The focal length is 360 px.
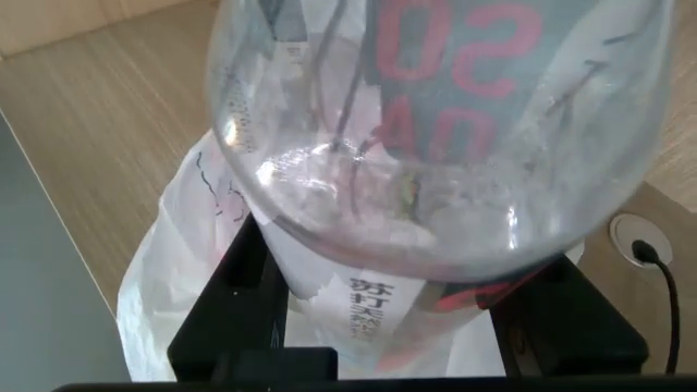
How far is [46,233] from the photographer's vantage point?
0.26 m

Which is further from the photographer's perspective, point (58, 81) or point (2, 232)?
point (58, 81)

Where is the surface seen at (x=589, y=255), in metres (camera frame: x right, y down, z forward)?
(0.208, 0.052, 0.303)

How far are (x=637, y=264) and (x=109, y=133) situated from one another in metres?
0.47

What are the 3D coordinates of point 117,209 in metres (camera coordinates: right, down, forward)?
(-0.181, 0.011, 0.277)

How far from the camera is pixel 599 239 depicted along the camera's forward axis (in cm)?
31.3

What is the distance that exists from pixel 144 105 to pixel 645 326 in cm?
47.1

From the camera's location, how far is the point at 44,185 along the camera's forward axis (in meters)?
0.28

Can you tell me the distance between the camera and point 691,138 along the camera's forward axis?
0.26 m

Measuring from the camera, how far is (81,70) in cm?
35.8

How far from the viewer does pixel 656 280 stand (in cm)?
29.2

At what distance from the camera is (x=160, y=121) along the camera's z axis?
330mm

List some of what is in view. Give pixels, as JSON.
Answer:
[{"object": "shopping bag", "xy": [179, 271]}, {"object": "water bottle", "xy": [436, 142]}]

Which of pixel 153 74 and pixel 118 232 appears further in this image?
pixel 153 74

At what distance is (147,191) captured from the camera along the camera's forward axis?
288mm

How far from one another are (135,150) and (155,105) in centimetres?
5.7

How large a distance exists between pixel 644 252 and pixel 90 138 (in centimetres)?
49.2
